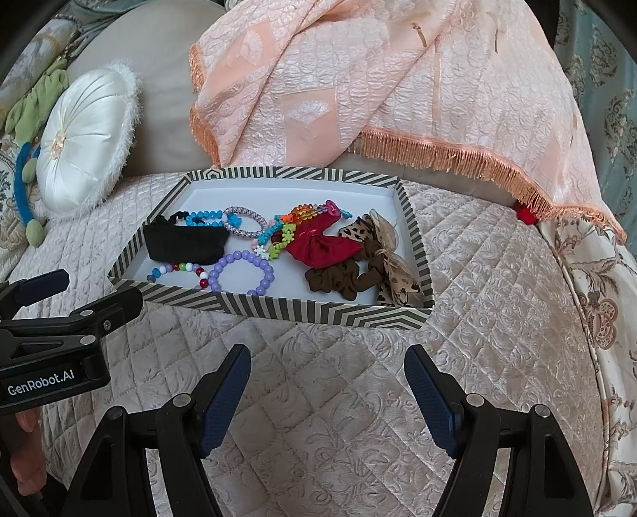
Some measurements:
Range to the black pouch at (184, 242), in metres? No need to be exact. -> 0.24 m or so.
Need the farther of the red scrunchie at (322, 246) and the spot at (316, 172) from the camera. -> The spot at (316, 172) lies farther out.
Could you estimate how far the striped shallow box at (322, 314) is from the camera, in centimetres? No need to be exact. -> Looks like 20 cm.
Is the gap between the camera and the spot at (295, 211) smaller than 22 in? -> Yes.
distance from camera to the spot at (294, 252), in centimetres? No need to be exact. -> 23 cm from the camera.
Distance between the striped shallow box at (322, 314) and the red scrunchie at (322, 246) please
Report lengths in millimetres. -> Somewhere around 69 mm.
